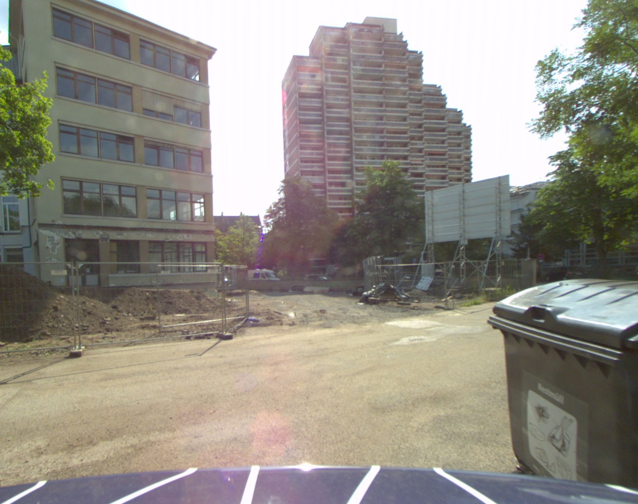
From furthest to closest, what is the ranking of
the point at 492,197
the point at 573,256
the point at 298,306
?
the point at 573,256, the point at 492,197, the point at 298,306

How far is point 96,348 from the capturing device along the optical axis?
25.2 feet

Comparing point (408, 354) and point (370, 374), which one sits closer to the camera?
point (370, 374)

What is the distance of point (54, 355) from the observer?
6373 mm

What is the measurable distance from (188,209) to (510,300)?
26.9 m

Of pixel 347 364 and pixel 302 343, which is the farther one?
pixel 302 343

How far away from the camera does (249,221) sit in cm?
4978

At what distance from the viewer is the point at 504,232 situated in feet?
74.6

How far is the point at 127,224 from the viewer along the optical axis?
2470 cm

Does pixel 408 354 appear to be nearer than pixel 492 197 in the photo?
Yes

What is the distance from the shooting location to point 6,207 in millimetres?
24538

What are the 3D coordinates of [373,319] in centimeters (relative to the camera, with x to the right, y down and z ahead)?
(204, 272, 1460)

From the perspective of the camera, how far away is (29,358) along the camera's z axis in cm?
665

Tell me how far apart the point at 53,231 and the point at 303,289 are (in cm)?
2130

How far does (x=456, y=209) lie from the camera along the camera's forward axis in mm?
24648

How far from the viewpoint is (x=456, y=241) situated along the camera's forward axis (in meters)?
24.5

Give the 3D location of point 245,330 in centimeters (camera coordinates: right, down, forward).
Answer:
(-237, 248, 1089)

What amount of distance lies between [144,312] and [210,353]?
7.40 meters

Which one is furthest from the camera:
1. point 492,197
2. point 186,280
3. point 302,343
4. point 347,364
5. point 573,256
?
point 573,256

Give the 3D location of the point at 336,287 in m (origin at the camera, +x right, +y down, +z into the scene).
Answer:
(1.28, 3.20, 31.59)

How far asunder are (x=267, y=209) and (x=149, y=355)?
35904 mm

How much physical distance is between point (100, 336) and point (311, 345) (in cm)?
607

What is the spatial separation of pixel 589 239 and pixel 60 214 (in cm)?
4659
